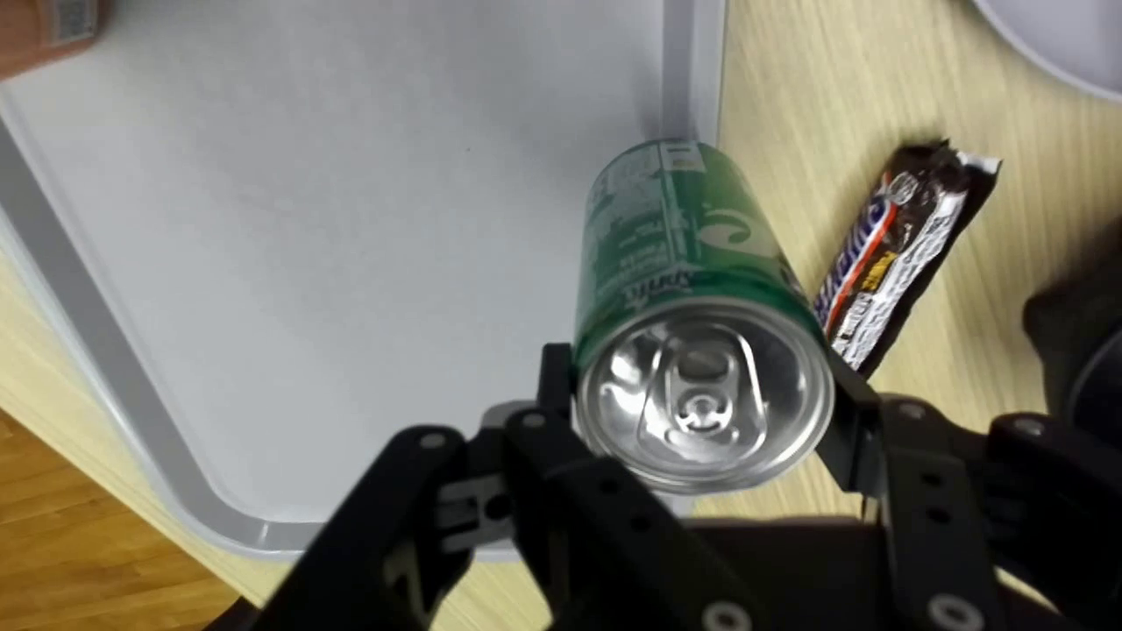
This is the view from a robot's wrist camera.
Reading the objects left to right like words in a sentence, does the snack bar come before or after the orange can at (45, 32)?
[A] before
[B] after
[B]
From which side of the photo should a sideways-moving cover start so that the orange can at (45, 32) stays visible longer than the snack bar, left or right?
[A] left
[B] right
[B]
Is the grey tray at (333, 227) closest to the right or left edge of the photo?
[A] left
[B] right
[A]
